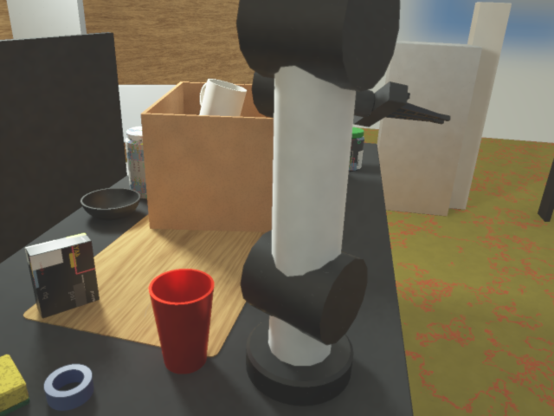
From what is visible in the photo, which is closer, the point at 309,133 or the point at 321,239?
the point at 309,133

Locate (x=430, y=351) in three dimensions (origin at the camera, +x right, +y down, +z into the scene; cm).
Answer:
(60.7, 56.6, 179.2)

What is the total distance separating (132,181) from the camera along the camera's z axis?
3.230 feet

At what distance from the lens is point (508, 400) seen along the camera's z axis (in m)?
1.575

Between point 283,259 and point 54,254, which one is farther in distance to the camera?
point 54,254

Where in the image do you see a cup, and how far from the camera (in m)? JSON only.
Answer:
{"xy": [183, 318], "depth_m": 0.487}

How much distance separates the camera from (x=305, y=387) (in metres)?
0.480

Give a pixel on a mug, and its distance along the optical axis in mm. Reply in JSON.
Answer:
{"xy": [222, 99], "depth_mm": 969}

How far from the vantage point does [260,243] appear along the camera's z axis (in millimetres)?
495

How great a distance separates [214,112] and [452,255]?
196.1cm

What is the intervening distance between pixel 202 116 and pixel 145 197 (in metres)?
0.293

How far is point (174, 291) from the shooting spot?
0.544 meters

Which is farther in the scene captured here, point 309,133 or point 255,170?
point 255,170

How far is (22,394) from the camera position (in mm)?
474

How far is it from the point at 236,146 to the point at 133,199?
0.921 feet

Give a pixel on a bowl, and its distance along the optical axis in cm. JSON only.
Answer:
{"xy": [111, 201], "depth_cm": 95.1}

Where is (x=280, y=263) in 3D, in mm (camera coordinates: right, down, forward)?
(3, 56, 464)

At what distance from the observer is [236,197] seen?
84.5cm

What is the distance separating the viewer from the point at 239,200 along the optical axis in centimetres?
84.7

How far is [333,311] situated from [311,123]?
19.1 cm
